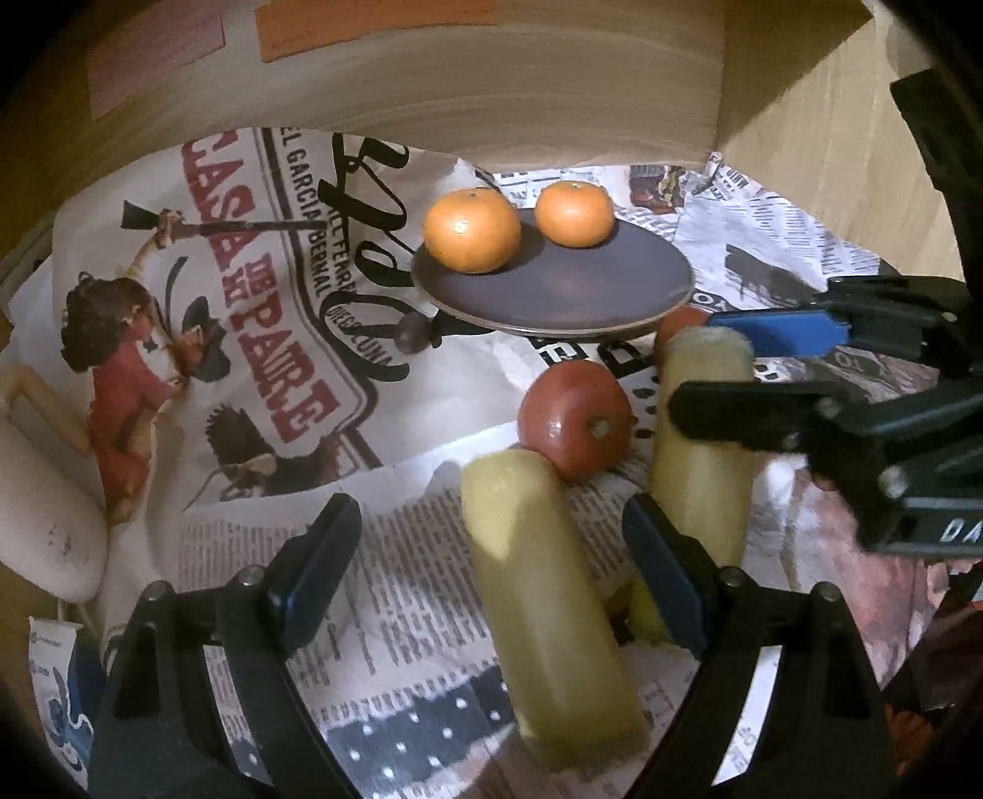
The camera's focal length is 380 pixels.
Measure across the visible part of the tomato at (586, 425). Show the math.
Real size ≈ 4.8 cm
Edge pixels: (534, 381), (625, 459)
Size in the image = √((625 − 534)² + (459 − 381)²) = 120 px
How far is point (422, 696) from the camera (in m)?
0.093
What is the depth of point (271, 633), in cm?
5.5
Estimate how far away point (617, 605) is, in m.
0.116
